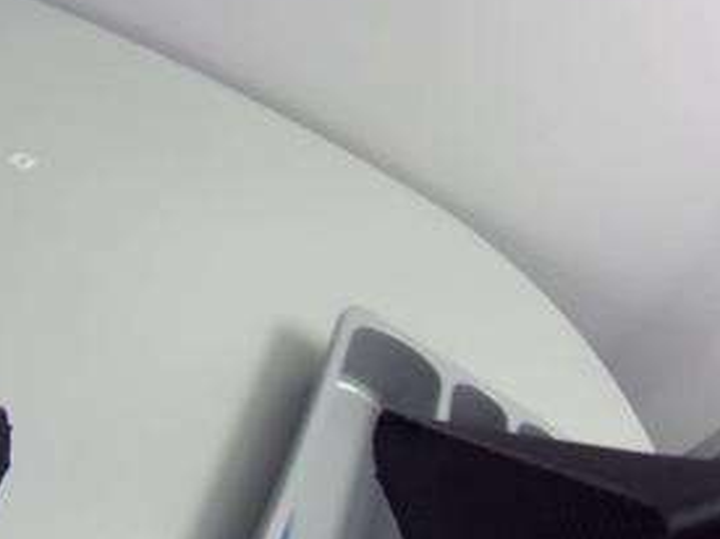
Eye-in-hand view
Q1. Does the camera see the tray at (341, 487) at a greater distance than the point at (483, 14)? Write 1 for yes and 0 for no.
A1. 0

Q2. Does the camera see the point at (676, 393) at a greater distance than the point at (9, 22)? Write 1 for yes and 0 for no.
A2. 1

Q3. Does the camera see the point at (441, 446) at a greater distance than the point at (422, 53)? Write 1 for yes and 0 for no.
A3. 0

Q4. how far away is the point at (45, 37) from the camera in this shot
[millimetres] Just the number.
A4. 530

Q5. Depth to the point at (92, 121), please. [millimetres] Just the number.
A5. 479

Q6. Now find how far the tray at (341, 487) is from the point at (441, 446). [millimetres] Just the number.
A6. 312

